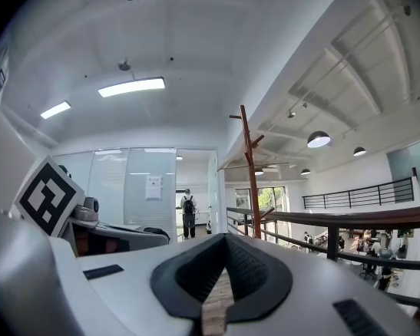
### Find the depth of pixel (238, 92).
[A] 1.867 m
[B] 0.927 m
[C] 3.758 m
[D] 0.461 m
[A] 1.867 m

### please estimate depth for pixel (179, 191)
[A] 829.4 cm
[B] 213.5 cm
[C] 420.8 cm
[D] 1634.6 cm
[C] 420.8 cm

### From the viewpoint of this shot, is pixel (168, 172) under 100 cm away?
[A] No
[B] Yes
[A] No

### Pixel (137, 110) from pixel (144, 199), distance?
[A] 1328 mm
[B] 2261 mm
[B] 2261 mm

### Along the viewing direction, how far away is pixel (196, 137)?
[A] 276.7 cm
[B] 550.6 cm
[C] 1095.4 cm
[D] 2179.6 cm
[A] 276.7 cm

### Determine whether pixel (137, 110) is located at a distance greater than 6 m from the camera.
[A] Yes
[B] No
[B] No

